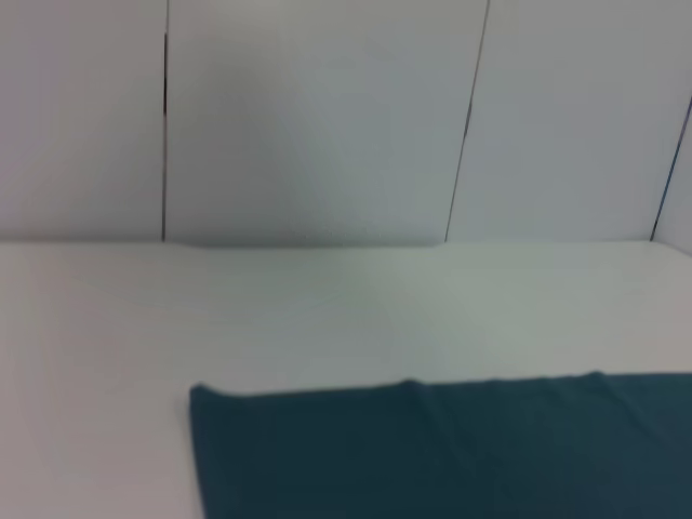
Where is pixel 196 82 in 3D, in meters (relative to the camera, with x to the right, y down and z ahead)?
(-0.164, -0.209, 0.764)

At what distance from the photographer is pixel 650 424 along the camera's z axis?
1.776 feet

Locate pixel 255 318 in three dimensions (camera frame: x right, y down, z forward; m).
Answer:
(-0.082, 0.054, 0.647)

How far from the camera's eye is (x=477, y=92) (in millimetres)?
874

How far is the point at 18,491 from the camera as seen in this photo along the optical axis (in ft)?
1.281

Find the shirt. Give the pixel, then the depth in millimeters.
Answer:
[454,454], 472 millimeters

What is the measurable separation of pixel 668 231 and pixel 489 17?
0.466 meters

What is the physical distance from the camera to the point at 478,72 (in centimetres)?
86.5

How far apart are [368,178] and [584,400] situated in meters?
0.417

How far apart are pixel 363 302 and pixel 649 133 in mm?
568

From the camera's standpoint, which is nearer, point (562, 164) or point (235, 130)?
point (235, 130)

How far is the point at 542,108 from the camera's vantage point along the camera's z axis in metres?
0.915

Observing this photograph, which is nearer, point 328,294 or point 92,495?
point 92,495

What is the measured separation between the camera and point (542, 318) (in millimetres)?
726

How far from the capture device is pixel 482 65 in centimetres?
86.3

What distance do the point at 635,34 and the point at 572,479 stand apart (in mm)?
702

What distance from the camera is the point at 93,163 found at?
764mm

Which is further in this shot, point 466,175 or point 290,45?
point 466,175
